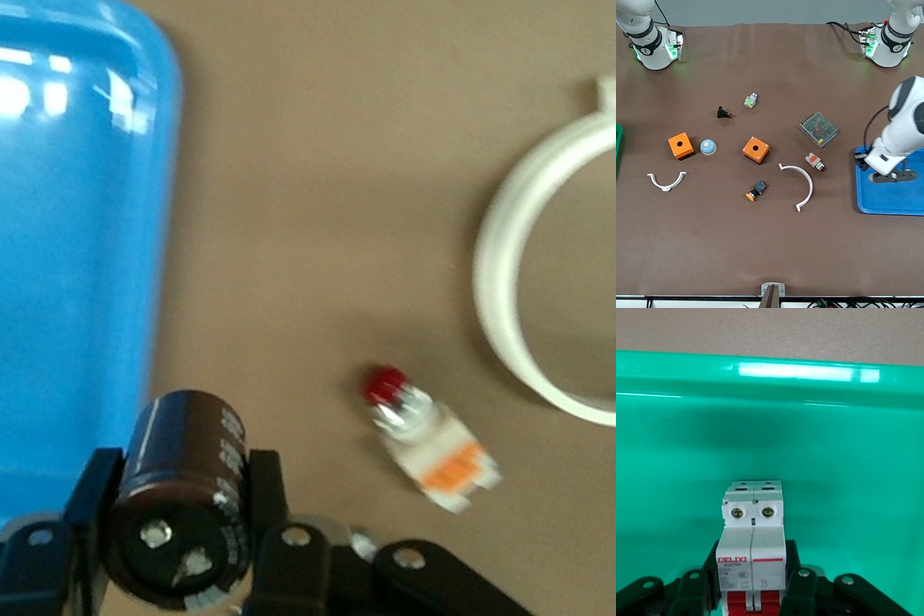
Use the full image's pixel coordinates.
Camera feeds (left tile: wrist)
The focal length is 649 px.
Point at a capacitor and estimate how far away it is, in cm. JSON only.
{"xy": [177, 500], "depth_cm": 12.3}
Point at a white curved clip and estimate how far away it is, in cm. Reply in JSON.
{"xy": [498, 269], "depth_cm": 31.6}
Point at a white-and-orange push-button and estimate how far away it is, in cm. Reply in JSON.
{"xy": [433, 446], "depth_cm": 32.2}
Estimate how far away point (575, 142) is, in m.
0.306
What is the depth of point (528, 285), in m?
0.337
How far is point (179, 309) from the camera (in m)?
0.330
